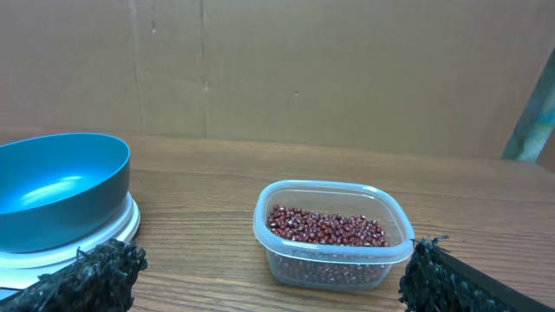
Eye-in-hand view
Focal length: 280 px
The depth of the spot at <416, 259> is 4 in.
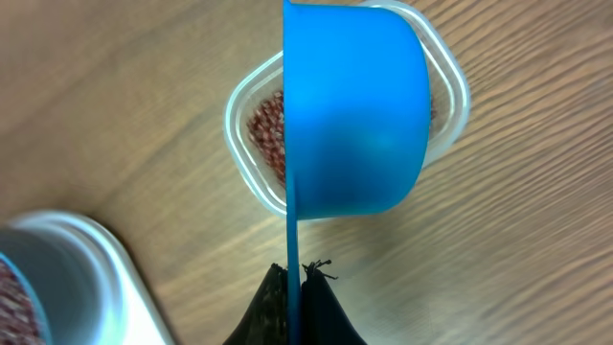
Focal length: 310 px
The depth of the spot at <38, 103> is 12 in.
